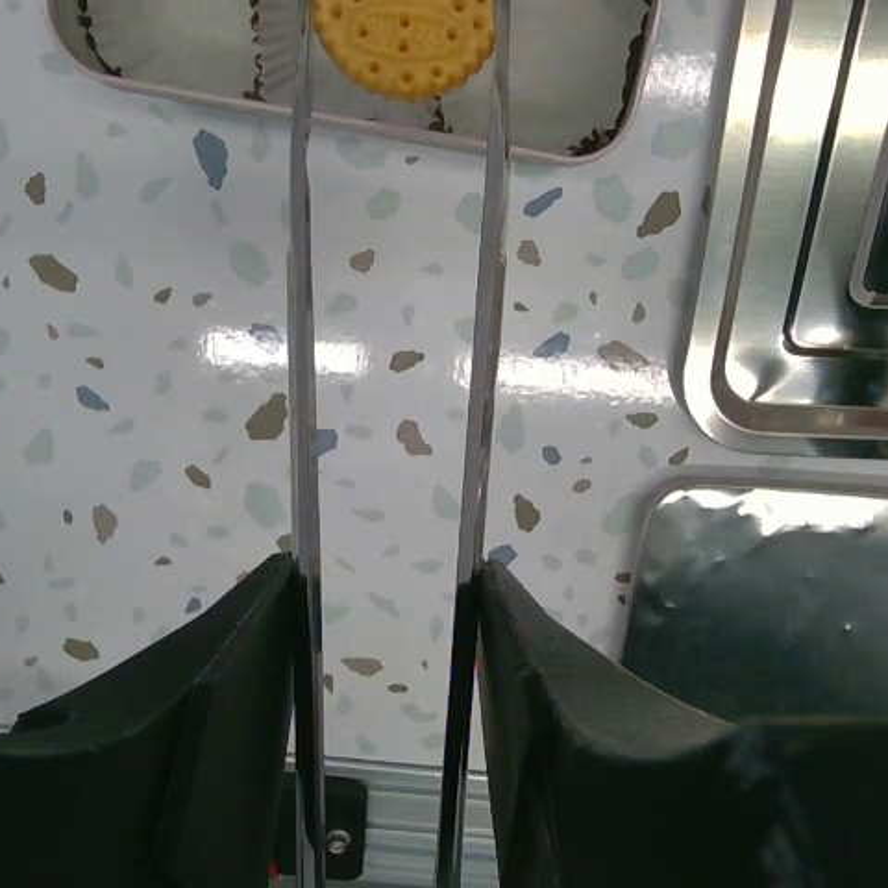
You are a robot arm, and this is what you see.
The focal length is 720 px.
After a horizontal flip of this frame, like a selfie preview, where would the small box at [174, 78] appear: left or right?
A) right
B) left
Answer:
A
Coming at the shiny rectangular lid at [822, 592] from the side nearest the gripper: is that from the left or right in the image?
A) right
B) left
Answer:
B
Where would you grab the steel tray at [787, 380], its left or right side, to pull it in toward the middle of the image?
A) left
B) right
Answer:
A
Hit the small box at [174, 78] from its left side, as seen in the image: would it move toward the picture's middle?
A) no
B) yes
Answer:
B
